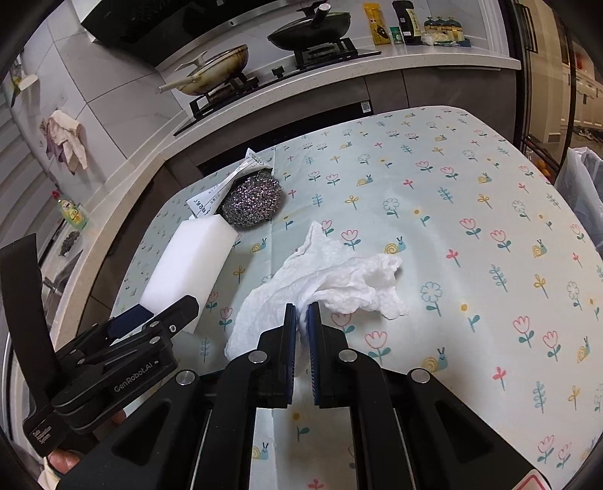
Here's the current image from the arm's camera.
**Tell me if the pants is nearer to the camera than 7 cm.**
I don't see the pants anywhere in the frame.

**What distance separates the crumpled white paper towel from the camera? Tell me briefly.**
The camera is 14.4 cm from the crumpled white paper towel.

